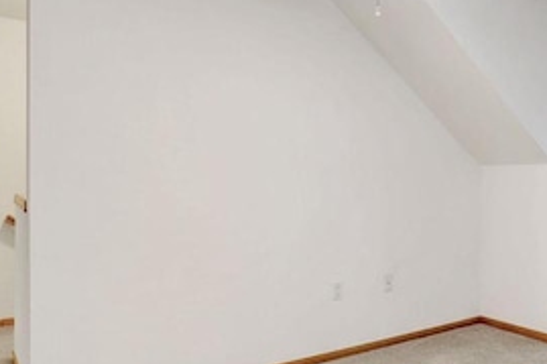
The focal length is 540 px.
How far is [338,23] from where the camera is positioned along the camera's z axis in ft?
10.9

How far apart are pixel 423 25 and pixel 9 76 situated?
3082 millimetres

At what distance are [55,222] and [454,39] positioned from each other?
216 cm

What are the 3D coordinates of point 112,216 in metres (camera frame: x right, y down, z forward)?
(-0.69, 0.16, 2.82)

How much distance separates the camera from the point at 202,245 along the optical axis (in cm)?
299

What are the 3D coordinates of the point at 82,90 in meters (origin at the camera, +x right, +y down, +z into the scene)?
(-0.80, -0.41, 2.77)

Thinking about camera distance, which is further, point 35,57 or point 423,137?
point 423,137

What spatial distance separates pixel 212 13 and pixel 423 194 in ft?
5.70

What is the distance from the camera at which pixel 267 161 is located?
3.14 meters

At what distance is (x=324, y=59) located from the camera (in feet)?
10.8

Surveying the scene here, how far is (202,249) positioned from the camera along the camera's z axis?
9.80 feet

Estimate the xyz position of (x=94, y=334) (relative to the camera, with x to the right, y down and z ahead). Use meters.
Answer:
(-0.76, 0.69, 2.78)

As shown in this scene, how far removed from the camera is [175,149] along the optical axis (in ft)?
9.64

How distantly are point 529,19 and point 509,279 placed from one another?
179 cm

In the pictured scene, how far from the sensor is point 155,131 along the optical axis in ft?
9.51

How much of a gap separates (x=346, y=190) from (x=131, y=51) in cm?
137

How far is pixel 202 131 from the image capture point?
2.99 metres

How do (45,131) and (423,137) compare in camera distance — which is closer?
(45,131)

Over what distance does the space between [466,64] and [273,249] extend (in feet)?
5.08

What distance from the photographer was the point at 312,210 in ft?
10.7
